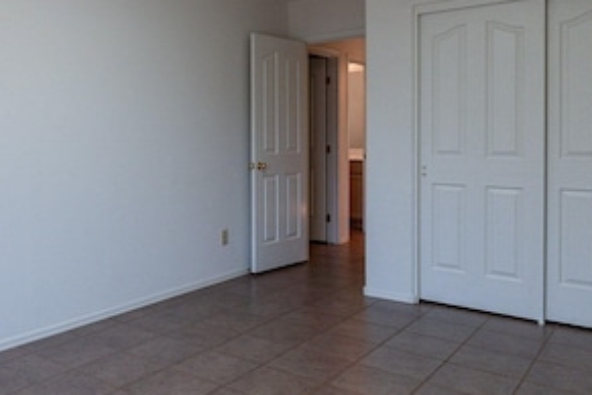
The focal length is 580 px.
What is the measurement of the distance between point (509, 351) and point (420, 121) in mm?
1553

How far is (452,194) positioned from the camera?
4304 mm

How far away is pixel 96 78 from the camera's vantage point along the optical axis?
3.43m

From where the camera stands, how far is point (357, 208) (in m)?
8.03

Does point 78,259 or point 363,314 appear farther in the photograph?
point 363,314

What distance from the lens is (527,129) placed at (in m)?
4.03

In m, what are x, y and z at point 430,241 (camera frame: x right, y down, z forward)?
(0.87, 0.28, 4.41)

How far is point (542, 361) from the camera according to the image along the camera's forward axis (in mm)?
3498

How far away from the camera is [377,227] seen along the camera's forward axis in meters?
4.48

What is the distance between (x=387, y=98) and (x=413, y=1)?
2.26ft

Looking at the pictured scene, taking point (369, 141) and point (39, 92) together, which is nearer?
point (39, 92)

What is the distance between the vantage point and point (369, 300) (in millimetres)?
4466

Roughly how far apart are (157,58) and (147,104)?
354 mm

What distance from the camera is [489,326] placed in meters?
4.04

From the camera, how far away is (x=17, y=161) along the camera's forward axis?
2979 millimetres

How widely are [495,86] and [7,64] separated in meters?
3.07

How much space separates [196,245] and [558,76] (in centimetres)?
263

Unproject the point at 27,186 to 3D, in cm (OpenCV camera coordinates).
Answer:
(-152, -6, 305)

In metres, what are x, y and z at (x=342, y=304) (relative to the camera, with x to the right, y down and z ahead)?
(0.27, 0.72, 4.31)

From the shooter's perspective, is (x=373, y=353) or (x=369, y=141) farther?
(x=369, y=141)

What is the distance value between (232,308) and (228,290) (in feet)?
1.53
